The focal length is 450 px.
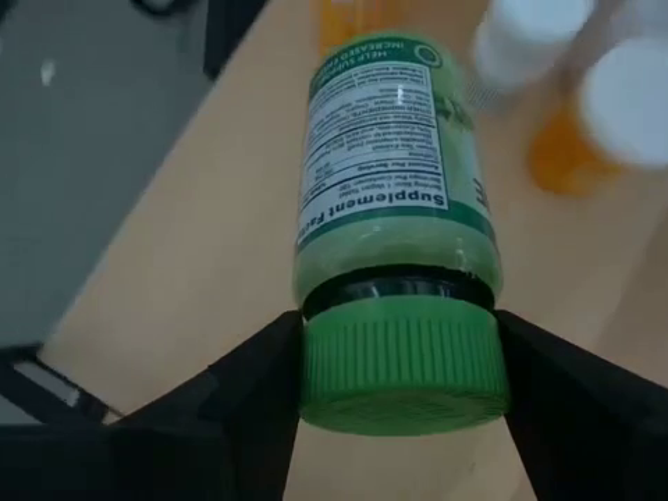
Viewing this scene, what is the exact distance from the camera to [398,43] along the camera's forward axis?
4.64 inches

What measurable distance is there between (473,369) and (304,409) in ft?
0.111

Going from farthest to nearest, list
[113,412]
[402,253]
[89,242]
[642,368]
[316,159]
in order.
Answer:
[89,242] > [642,368] > [113,412] > [316,159] > [402,253]

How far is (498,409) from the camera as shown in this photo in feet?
0.287

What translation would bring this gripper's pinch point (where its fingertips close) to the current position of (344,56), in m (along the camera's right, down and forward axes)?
(-0.013, -0.072, 0.013)

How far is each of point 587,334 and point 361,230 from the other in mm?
320

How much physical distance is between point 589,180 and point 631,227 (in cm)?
20.8

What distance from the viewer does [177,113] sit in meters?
1.257

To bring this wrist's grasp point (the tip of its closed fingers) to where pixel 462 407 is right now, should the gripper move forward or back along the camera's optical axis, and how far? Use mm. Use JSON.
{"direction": "back", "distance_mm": 24}

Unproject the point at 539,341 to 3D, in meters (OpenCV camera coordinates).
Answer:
(0.039, 0.017, 0.084)

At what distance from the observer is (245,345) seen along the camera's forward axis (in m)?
0.086

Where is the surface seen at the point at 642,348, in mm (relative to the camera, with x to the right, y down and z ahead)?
(240, 76, 335)

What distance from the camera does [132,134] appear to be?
1.261 metres

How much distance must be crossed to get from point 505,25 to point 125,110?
51.89 inches

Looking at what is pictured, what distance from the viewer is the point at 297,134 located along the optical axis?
217 millimetres

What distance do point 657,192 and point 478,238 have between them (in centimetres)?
34.5

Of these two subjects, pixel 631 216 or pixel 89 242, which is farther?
pixel 89 242

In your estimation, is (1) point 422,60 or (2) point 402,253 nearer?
(2) point 402,253

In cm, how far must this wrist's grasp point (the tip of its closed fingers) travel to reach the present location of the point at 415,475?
27.5

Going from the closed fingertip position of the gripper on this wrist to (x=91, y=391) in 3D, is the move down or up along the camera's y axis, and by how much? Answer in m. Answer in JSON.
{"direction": "down", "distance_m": 0.045}

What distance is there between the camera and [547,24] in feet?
0.498

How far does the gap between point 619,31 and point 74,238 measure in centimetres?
132.7

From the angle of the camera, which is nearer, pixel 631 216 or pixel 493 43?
pixel 493 43

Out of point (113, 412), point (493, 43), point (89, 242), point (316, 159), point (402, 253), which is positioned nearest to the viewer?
point (402, 253)

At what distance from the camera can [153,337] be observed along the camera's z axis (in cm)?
21.1

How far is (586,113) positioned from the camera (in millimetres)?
149

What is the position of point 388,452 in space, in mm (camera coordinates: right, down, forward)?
(42, 153, 337)
